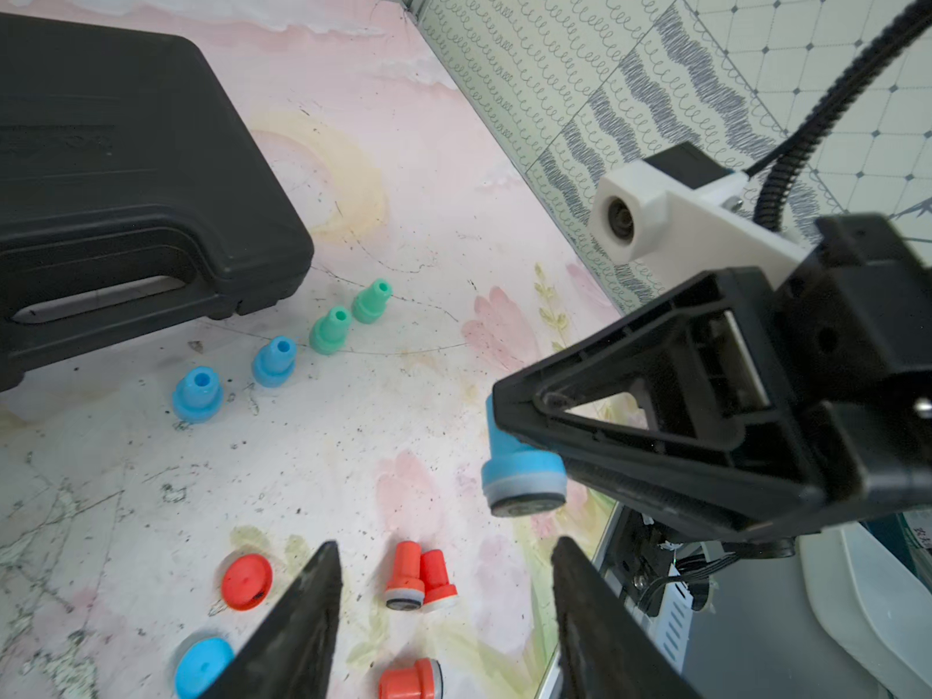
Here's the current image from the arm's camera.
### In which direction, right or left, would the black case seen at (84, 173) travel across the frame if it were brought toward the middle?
Right

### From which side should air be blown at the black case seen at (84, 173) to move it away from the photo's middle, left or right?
Right

